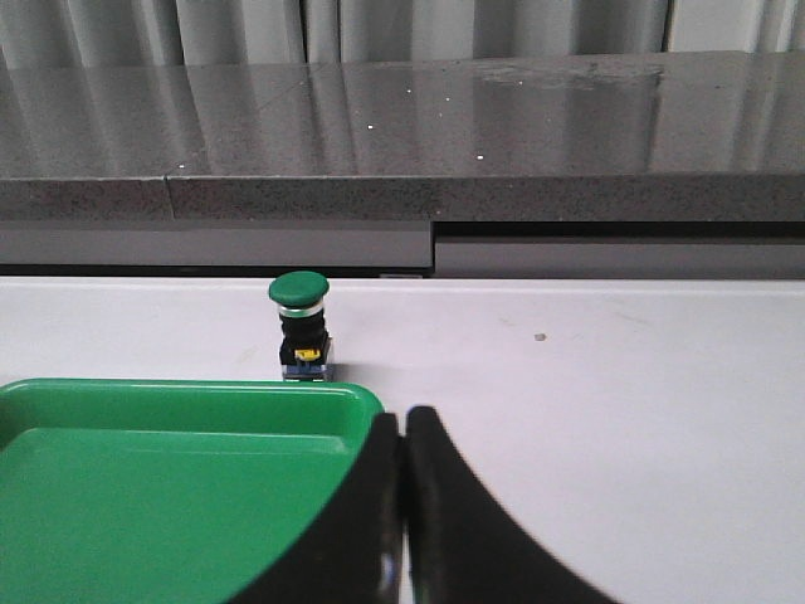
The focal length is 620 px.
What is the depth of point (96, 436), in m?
0.39
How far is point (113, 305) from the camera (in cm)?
53.8
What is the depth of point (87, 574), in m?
0.30
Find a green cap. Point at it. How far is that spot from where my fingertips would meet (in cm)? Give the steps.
Where the fingertips would meet: at (414, 457), depth: about 11.7 cm
Green cap: at (299, 288), depth: about 39.0 cm
Ahead = object depth - fingertip depth = 39.0 - 11.7 = 27.3 cm
Right of the fingertips: about -6.5 cm
Down from the fingertips: about -3.1 cm
Total distance = sqrt(ahead^2 + right^2 + down^2) = sqrt(27.3^2 + (-6.5)^2 + (-3.1)^2) = 28.2 cm
